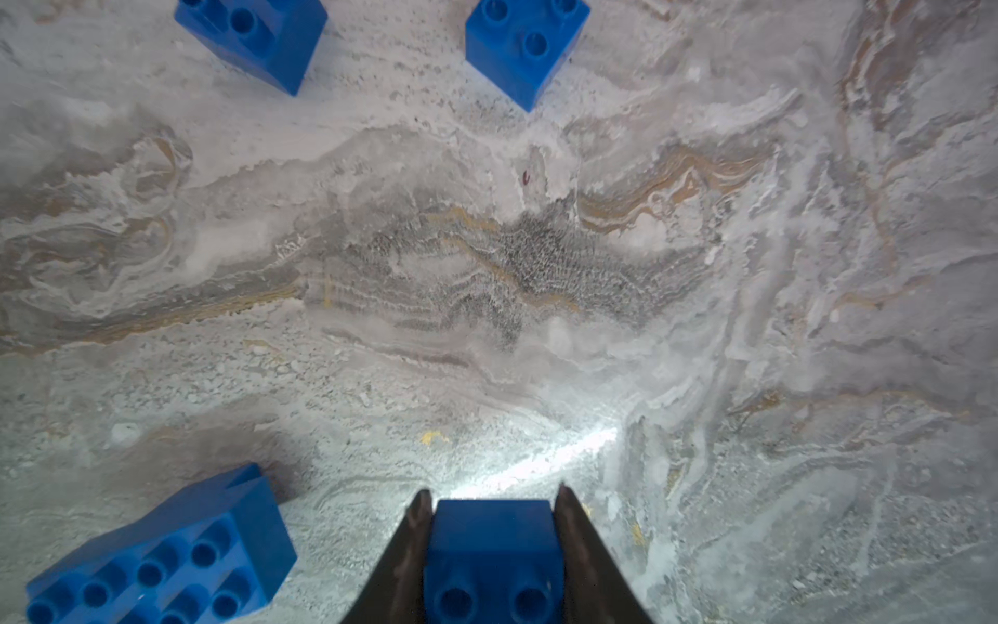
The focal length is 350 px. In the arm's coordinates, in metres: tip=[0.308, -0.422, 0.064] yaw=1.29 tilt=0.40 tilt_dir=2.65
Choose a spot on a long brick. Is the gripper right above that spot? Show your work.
Long brick: pixel (161, 551)
Spot straight below the gripper: (495, 504)
Offset right in the image ≈ -0.098 m
Offset up in the image ≈ -0.017 m
Image right, in the arm's axes = (cos(yaw), sin(yaw)) = (cos(1.29), sin(1.29)) = (0.277, 0.961)
Image up, in the arm's axes = (-sin(yaw), cos(yaw)) = (-0.961, 0.277)
Move = offset right × image right + offset up × image up = -0.098 × (0.277, 0.961) + (-0.017) × (-0.961, 0.277) = (-0.011, -0.099) m
Target = tip + move = (0.308, -0.422) + (-0.011, -0.099) = (0.297, -0.521) m
Length of the move = √((-0.011)² + (-0.099)²) = 0.100 m
Lined up (within 0.02 m)? 0.100 ≥ 0.02, so no
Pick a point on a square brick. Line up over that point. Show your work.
Square brick: pixel (254, 37)
Spot straight below the gripper: (495, 504)
Offset right in the image ≈ -0.073 m
Offset up in the image ≈ 0.129 m
Image right, in the arm's axes = (cos(yaw), sin(yaw)) = (cos(1.29), sin(1.29)) = (0.277, 0.961)
Image up, in the arm's axes = (-sin(yaw), cos(yaw)) = (-0.961, 0.277)
Move = offset right × image right + offset up × image up = -0.073 × (0.277, 0.961) + 0.129 × (-0.961, 0.277) = (-0.144, -0.034) m
Target = tip + move = (0.308, -0.422) + (-0.144, -0.034) = (0.164, -0.456) m
Length of the move = √((-0.144)² + (-0.034)²) = 0.148 m
Lined up to begin with (within 0.02 m)? 0.148 ≥ 0.02, so no
